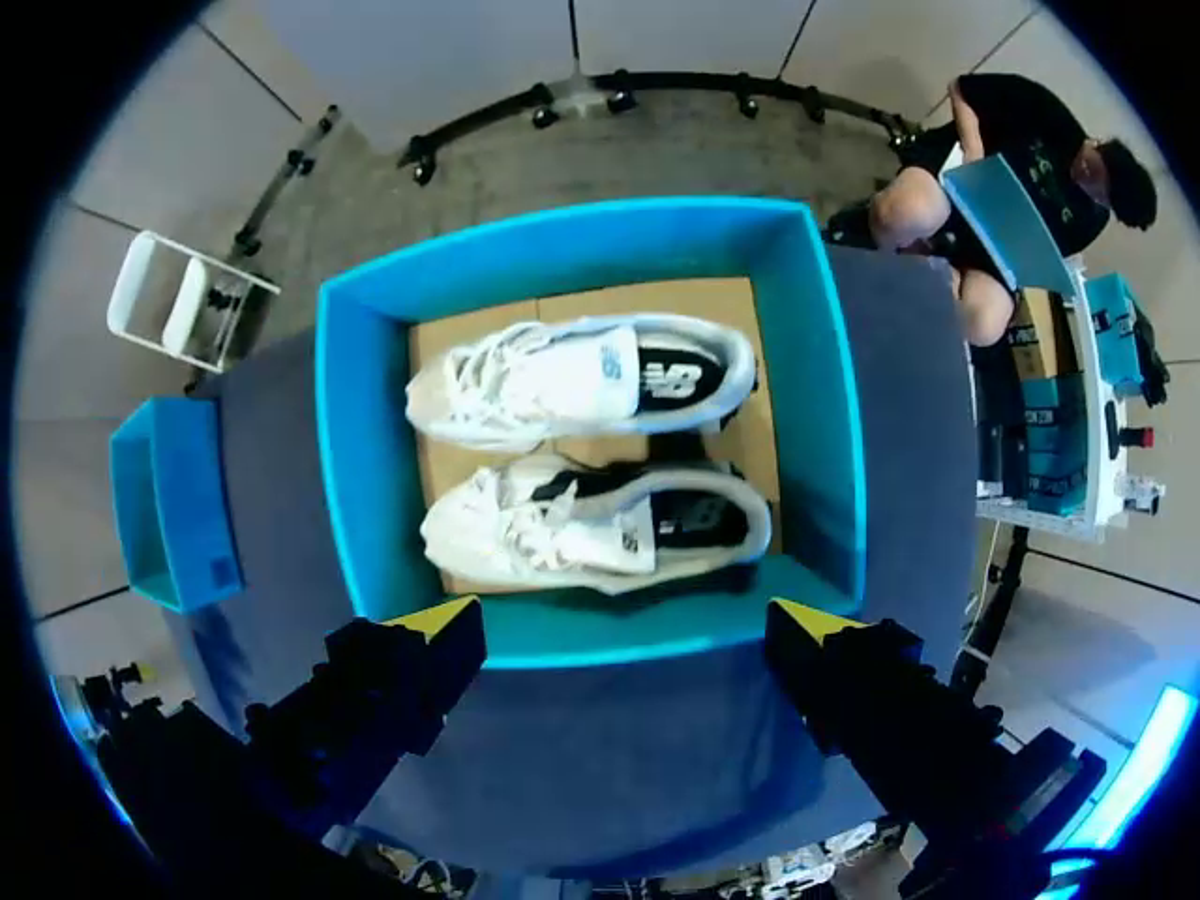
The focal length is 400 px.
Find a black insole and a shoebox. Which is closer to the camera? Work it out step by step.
Black insole: pixel (677, 375), depth ≈ 27.4 cm
Shoebox: pixel (722, 300), depth ≈ 35.5 cm
Compare the depths: 27.4 < 35.5
Closer: black insole
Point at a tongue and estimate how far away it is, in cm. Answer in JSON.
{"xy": [585, 375], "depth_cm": 26.1}
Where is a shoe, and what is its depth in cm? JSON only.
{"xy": [544, 520], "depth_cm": 27.6}
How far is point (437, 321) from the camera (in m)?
0.35
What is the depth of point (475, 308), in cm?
34.7
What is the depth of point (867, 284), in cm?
36.3
